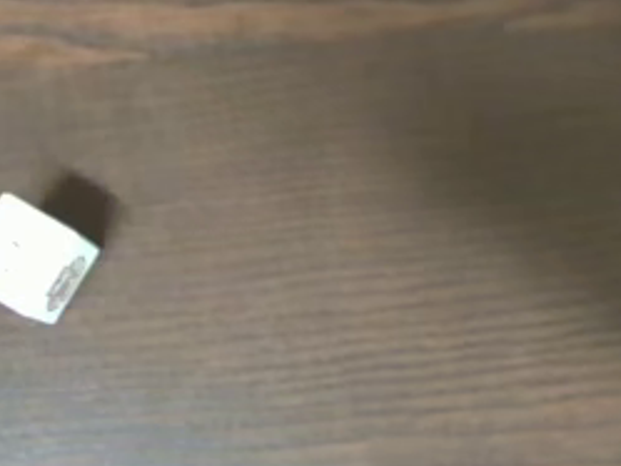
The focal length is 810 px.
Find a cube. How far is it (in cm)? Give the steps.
Position in the image: (26, 260)
Edge pixels: (0, 301), (52, 218)
Apparent size = √((52 - 0)² + (301 - 218)²) = 98 px
True size ≈ 3.0 cm
Depth = focal length × true size / apparent size = 810 × 3.0 / 98 = 24.8 cm
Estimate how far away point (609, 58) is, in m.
0.311
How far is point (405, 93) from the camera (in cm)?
30.6
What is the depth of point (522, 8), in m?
0.316
